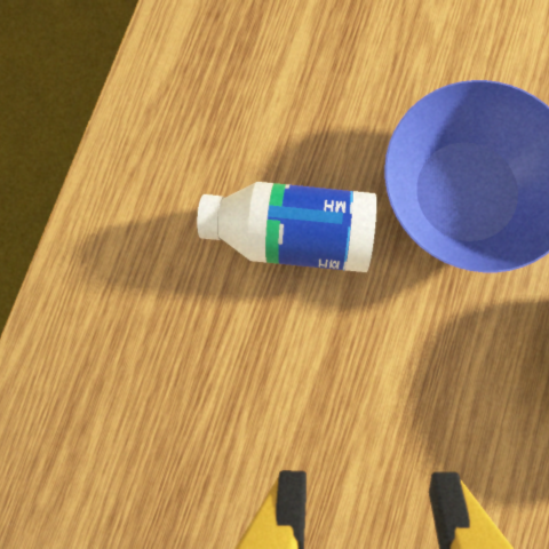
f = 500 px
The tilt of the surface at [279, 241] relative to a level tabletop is 39°.
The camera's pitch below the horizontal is 81°.
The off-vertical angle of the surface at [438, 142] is 44°.
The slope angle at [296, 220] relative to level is 6°.
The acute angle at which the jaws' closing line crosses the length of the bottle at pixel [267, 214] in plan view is 5°.
